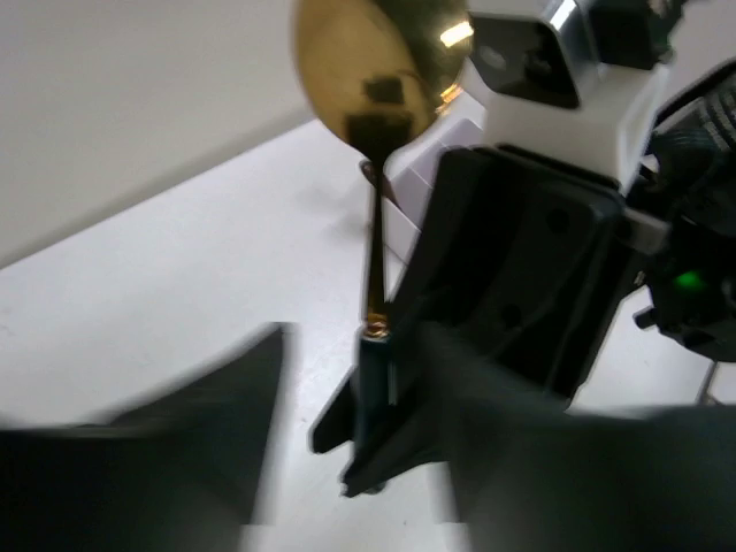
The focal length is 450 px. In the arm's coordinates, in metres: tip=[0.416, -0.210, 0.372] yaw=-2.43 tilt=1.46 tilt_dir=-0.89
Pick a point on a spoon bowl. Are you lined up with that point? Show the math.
Spoon bowl: at (380, 69)
Spot straight below the gripper: (353, 332)
Error right in the image ≈ -0.008 m (measured in the arm's xy plane; from this camera angle, the point appears right of the landing spot)
Error up in the image ≈ 0.045 m
Image right, in the arm's axes = (cos(yaw), sin(yaw)) = (cos(-2.43), sin(-2.43)) = (-0.757, -0.653)
Image up, in the arm's axes = (-sin(yaw), cos(yaw)) = (0.653, -0.757)
Move = error right · image right + error up · image up = -0.008 · (-0.757, -0.653) + 0.045 · (0.653, -0.757) = (0.035, -0.029) m
New position = tip + move = (0.416, -0.210) + (0.035, -0.029) = (0.451, -0.239) m
Length of the move = √(0.035² + (-0.029)²) = 0.045 m
Lined up (within 0.02 m)? 0.045 ≥ 0.02, so no
